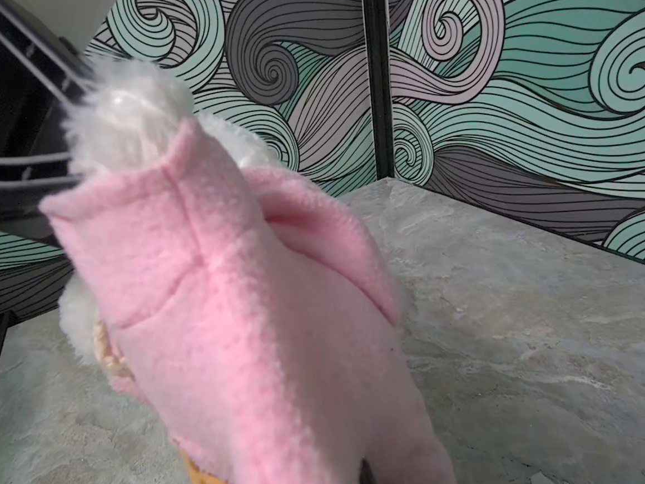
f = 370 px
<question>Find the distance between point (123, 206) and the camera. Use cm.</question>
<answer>6.2 cm</answer>
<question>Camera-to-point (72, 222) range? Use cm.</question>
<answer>6.4 cm</answer>
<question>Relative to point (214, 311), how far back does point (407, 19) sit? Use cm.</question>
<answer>63.0 cm</answer>
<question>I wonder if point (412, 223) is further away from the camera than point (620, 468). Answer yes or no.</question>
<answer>yes</answer>
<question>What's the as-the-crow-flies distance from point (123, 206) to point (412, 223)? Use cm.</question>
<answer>58.8 cm</answer>
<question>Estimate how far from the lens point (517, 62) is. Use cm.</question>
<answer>55.1 cm</answer>
